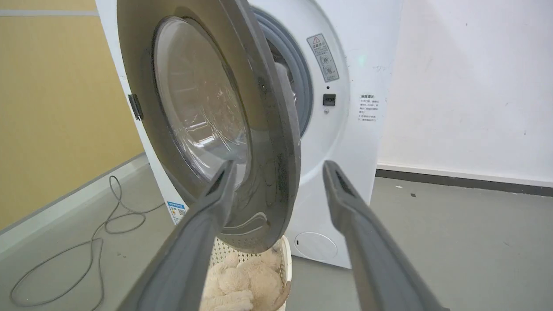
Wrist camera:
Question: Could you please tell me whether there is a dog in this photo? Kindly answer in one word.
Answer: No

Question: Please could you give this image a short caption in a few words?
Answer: Gripper facing an open washing machine

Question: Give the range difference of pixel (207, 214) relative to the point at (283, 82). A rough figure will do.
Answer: -4 inches

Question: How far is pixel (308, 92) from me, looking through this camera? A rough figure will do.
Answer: 16 inches

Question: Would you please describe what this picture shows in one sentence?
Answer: A white front-loading washing machine stands with its round door open above a light-coloured basket of fluffy items on a grey floor, with two dark gripper fingers in the foreground.

